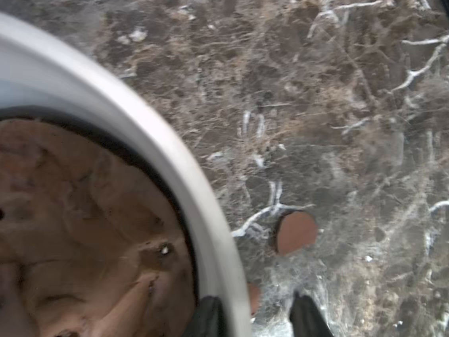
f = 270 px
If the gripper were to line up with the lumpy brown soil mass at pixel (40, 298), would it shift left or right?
left
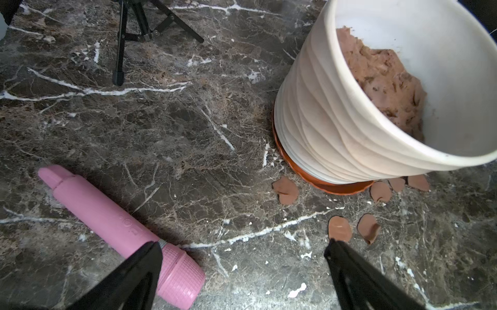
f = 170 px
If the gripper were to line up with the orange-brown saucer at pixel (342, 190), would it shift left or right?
right
